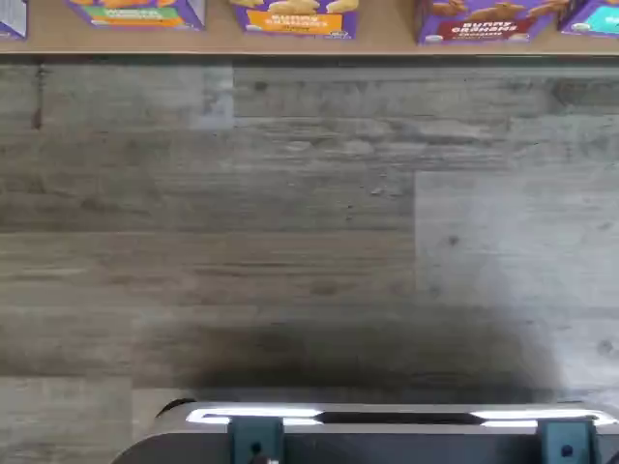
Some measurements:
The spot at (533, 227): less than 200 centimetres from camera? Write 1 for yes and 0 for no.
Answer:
1
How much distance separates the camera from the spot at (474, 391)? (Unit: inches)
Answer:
31.1
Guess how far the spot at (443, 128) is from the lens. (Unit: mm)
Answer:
789
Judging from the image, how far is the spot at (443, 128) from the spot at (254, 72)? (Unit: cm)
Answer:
26.7
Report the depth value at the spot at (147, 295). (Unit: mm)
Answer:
799
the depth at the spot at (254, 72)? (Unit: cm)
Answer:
79.4
